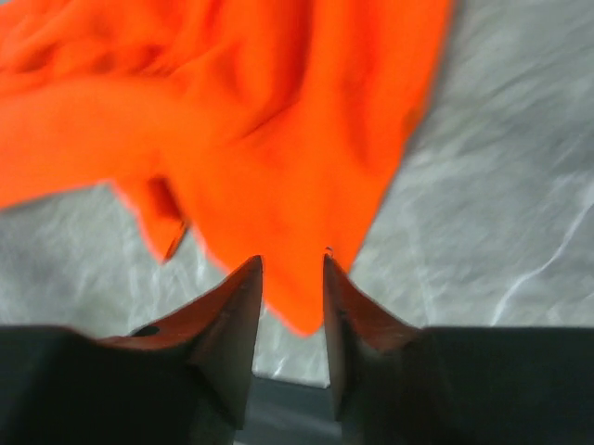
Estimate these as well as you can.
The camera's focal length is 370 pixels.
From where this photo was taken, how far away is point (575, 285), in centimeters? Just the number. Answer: 19.4
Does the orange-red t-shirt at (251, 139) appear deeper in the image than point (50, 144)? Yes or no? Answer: No.
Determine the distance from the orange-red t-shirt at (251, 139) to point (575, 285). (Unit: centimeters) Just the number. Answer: 19.6
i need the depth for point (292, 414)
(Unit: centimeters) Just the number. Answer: 35.2
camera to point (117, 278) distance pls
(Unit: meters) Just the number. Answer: 0.369
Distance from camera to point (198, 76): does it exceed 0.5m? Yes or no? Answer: No.
